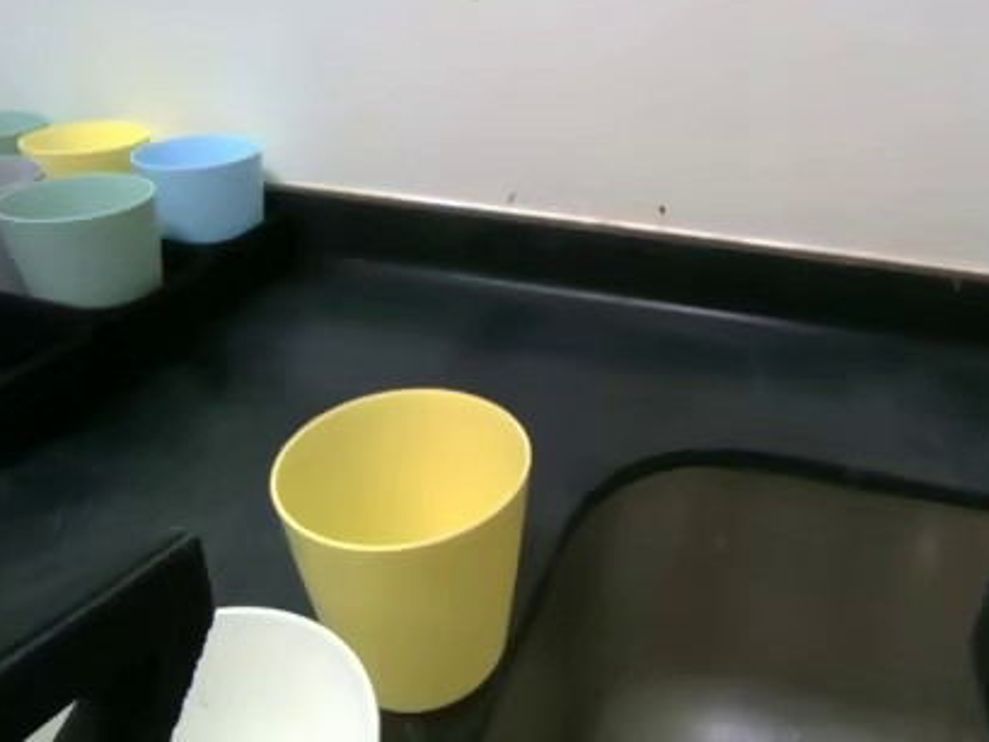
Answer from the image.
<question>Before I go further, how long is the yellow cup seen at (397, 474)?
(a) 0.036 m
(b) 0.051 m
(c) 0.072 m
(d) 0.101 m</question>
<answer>(d) 0.101 m</answer>
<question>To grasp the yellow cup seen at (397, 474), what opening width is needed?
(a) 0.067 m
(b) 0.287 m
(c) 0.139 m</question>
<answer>(a) 0.067 m</answer>
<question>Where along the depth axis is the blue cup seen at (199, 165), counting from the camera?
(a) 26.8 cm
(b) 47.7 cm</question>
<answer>(b) 47.7 cm</answer>
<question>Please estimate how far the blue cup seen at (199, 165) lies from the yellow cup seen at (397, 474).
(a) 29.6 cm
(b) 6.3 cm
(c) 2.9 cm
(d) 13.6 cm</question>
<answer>(a) 29.6 cm</answer>
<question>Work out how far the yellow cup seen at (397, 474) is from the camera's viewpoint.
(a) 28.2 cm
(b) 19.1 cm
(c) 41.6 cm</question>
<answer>(a) 28.2 cm</answer>
